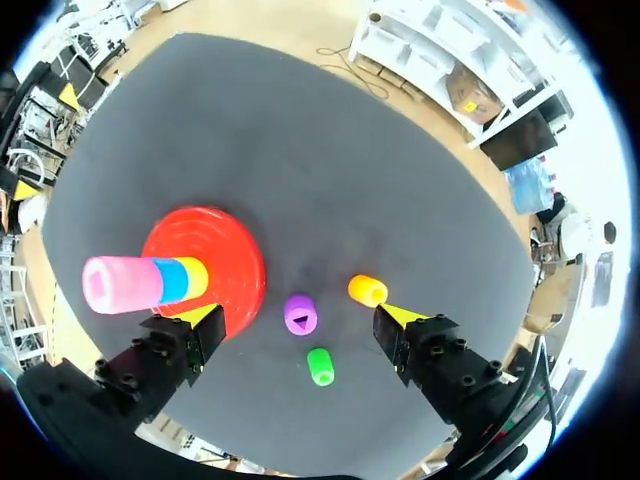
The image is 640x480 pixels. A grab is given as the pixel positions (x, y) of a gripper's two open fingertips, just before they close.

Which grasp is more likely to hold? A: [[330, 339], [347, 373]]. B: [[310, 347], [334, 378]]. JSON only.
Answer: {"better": "B", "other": "slips"}

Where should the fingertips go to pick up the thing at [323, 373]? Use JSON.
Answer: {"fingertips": [[300, 369], [339, 359]]}

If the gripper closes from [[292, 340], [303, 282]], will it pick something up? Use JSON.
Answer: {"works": true}

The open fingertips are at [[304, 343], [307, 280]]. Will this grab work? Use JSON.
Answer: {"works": true}

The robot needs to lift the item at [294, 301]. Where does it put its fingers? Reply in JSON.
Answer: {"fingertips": [[276, 314], [323, 308]]}

